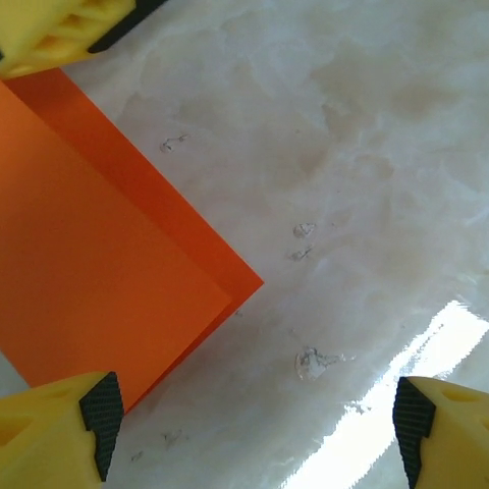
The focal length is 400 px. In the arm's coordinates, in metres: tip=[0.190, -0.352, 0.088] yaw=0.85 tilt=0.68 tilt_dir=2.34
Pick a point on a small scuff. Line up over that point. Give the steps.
Small scuff: pixel (312, 364)
Where the gripper would land: (245, 370)
Offset right in the image ≈ 0.028 m
Offset up in the image ≈ 0.003 m
Image right, in the arm's axes = (cos(yaw), sin(yaw)) = (cos(0.85), sin(0.85)) = (0.660, 0.751)
Image up, in the arm's axes = (-sin(yaw), cos(yaw)) = (-0.751, 0.660)
Move = offset right × image right + offset up × image up = 0.028 × (0.660, 0.751) + 0.003 × (-0.751, 0.660) = (0.016, 0.023) m
New position = tip + move = (0.190, -0.352) + (0.016, 0.023) = (0.206, -0.329) m
Distance to move = √(0.016² + 0.023²) = 0.028 m
Lined up to begin with (within 0.02 m)? 0.028 ≥ 0.02, so no
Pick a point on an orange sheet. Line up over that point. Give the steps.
Orange sheet: pixel (83, 264)
Where the gripper would land: (245, 370)
Offset right in the image ≈ -0.056 m
Offset up in the image ≈ 0.037 m
Image right, in the arm's axes = (cos(yaw), sin(yaw)) = (cos(0.85), sin(0.85)) = (0.660, 0.751)
Image up, in the arm's axes = (-sin(yaw), cos(yaw)) = (-0.751, 0.660)
Move = offset right × image right + offset up × image up = -0.056 × (0.660, 0.751) + 0.037 × (-0.751, 0.660) = (-0.065, -0.018) m
New position = tip + move = (0.190, -0.352) + (-0.065, -0.018) = (0.125, -0.370) m
Distance to move = √((-0.065)² + (-0.018)²) = 0.067 m
Lined up to begin with (within 0.02 m)? 0.067 ≥ 0.02, so no
